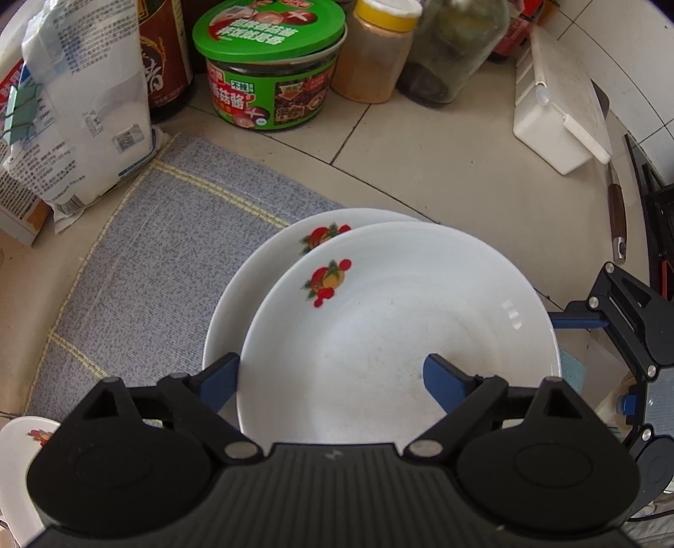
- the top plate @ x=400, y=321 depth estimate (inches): 6.9
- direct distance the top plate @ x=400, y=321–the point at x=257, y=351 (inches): 3.2
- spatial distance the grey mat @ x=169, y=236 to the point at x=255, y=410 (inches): 5.0
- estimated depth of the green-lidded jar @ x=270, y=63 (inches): 5.9
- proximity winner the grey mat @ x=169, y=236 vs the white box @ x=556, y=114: grey mat
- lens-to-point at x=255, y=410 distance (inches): 5.2
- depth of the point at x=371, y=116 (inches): 9.5
